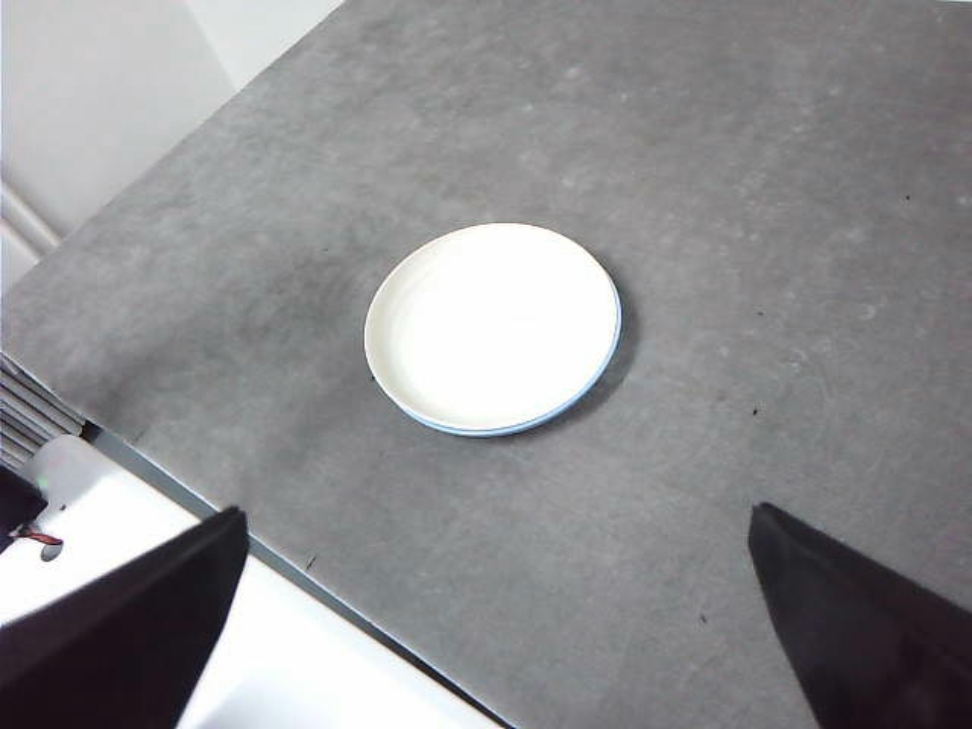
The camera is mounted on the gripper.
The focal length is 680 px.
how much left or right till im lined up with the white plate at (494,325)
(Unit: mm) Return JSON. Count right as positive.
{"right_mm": -3}
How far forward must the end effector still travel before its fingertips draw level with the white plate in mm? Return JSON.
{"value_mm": 429}
